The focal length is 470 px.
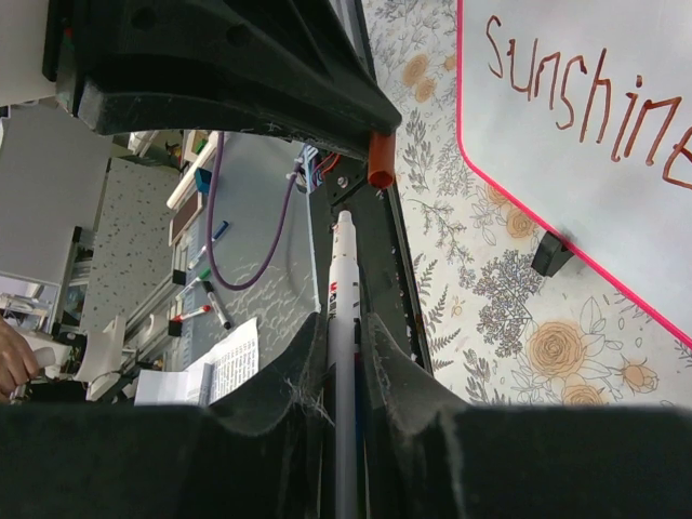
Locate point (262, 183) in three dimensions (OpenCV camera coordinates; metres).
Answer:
(-0.135, -0.123, 0.759)

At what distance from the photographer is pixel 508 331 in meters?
0.359

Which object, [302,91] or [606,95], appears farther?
[606,95]

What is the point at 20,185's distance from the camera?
221.5 cm

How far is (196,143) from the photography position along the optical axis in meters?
1.015

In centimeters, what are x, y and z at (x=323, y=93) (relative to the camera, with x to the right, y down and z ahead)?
(-0.9, -6.6, 18.7)

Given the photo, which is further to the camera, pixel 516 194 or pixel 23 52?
pixel 516 194

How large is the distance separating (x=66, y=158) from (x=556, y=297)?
104.22 inches

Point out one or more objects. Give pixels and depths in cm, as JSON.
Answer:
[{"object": "white marker", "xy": [343, 281], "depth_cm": 14.9}]

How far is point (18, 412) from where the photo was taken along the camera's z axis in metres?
0.034

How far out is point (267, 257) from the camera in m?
0.639

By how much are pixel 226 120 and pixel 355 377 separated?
0.125m

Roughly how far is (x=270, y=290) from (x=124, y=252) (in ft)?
6.586

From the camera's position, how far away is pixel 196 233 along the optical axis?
0.915 meters

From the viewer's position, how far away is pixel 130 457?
3.1 centimetres

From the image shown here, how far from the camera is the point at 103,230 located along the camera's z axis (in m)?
2.360

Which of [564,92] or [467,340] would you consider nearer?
[564,92]

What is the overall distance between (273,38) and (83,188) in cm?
258.9
